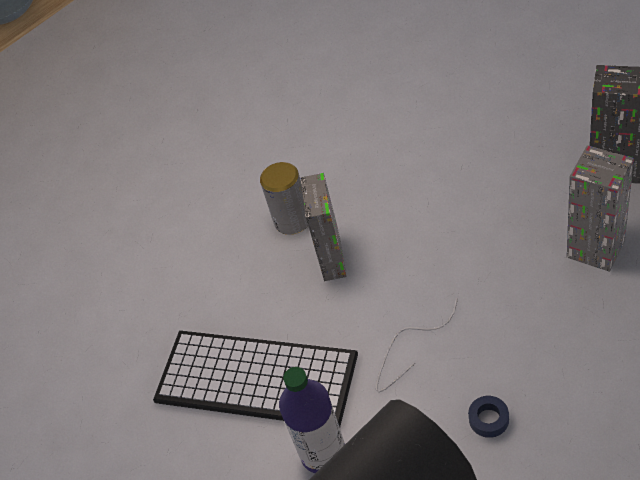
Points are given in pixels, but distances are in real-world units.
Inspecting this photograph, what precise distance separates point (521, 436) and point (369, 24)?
975mm

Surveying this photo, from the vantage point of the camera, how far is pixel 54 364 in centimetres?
160.6

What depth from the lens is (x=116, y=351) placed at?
160.1cm

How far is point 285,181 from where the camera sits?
1605 mm

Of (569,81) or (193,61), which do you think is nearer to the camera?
(569,81)

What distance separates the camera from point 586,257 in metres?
1.534

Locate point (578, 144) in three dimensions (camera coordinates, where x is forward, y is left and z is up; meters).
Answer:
(1.707, -0.454, 0.168)

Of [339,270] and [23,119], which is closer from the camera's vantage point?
[339,270]

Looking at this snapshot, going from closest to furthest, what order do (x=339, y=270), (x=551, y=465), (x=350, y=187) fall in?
(x=551, y=465), (x=339, y=270), (x=350, y=187)

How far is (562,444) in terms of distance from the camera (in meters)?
1.366

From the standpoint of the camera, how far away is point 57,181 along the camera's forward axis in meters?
1.878

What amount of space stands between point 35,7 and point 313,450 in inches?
54.22

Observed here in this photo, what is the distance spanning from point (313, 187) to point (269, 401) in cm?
33.7

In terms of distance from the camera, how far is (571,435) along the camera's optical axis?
4.502ft

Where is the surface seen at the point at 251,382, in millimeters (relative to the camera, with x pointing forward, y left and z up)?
(1498, 106, -219)

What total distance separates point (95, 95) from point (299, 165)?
20.13 inches

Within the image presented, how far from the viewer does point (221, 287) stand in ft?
5.401
